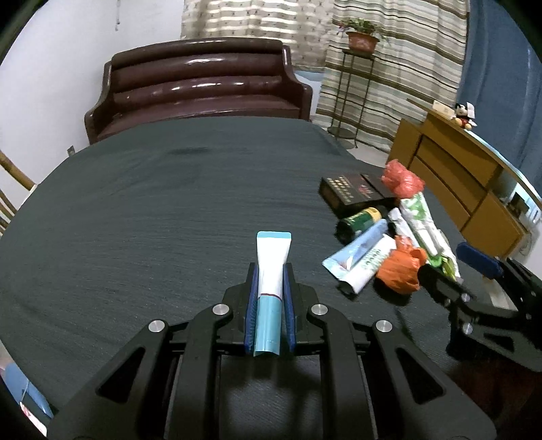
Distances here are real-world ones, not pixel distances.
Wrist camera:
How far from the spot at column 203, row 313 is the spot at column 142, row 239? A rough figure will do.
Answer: roughly 145 mm
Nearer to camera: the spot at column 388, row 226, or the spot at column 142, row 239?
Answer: the spot at column 142, row 239
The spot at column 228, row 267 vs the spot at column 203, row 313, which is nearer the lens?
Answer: the spot at column 203, row 313
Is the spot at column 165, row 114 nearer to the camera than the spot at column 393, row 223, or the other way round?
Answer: the spot at column 393, row 223
